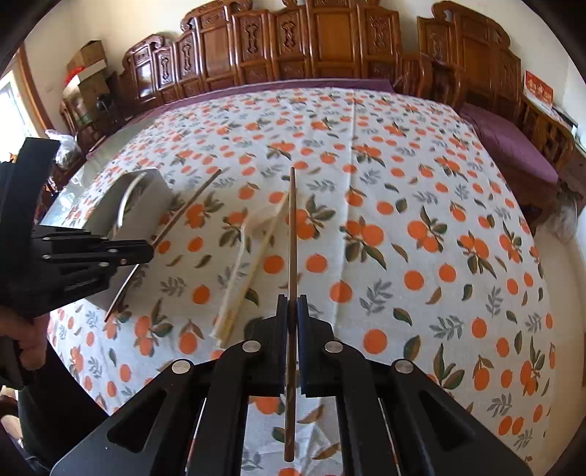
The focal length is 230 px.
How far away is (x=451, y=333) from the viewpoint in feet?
0.51

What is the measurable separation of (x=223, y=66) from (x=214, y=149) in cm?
114.6

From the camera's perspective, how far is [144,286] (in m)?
0.22

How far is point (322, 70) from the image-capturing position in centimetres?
92.3

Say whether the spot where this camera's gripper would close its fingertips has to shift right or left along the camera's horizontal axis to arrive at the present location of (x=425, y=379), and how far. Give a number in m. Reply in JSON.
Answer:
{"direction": "right", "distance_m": 0.043}

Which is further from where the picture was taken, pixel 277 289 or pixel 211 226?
pixel 211 226

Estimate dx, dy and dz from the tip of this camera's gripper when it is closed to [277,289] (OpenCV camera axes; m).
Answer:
(-0.015, 0.003, 0.075)

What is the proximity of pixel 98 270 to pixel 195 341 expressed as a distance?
0.11 m

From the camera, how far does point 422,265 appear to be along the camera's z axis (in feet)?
0.65

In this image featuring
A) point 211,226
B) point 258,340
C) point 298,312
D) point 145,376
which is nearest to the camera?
point 258,340

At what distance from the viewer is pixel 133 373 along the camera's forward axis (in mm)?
164

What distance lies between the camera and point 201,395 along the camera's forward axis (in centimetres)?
6.3

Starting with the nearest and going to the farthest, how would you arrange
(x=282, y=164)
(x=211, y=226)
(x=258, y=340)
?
(x=258, y=340), (x=211, y=226), (x=282, y=164)

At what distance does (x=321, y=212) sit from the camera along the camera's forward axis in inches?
9.86

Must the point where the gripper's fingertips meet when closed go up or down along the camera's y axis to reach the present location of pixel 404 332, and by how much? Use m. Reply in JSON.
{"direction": "down", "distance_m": 0.036}

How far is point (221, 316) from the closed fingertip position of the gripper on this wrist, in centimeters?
9.4

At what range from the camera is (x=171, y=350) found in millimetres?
178

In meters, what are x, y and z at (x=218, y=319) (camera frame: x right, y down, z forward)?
(-0.066, 0.066, 0.189)

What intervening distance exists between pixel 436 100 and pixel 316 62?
2.290ft

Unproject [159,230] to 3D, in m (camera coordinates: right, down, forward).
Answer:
(-0.181, -0.023, 0.272)

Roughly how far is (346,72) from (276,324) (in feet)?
4.20

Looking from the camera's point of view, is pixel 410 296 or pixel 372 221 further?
pixel 372 221

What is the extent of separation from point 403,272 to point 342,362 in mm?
156

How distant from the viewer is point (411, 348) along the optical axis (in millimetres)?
156

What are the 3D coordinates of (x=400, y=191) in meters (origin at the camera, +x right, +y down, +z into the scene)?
(0.138, -0.071, 0.256)

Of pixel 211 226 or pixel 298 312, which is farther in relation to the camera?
pixel 211 226

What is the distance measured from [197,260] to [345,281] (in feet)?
0.52
